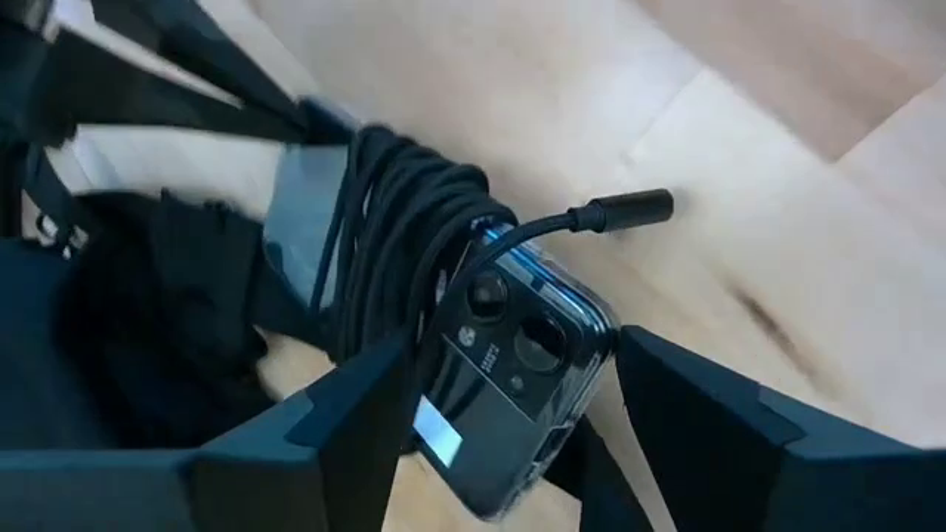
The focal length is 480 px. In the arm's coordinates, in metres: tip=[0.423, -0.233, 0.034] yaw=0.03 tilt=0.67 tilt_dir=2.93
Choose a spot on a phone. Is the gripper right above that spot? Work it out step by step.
Phone: pixel (516, 362)
Spot straight below the gripper: (530, 343)
Gap right in the image ≈ -0.004 m
Gap up in the image ≈ -0.006 m
Image right, in the arm's axes = (cos(yaw), sin(yaw)) = (cos(0.03), sin(0.03)) = (1.000, 0.030)
Image up, in the arm's axes = (-sin(yaw), cos(yaw)) = (-0.030, 1.000)
Move = gap right × image right + gap up × image up = -0.004 × (1.000, 0.030) + (-0.006) × (-0.030, 1.000) = (-0.004, -0.006) m
Goal = tip + move = (0.423, -0.233) + (-0.004, -0.006) = (0.419, -0.239) m
Length of the move = √((-0.004)² + (-0.006)²) = 0.007 m
Lined up (within 0.02 m)? 0.007 < 0.02, so yes
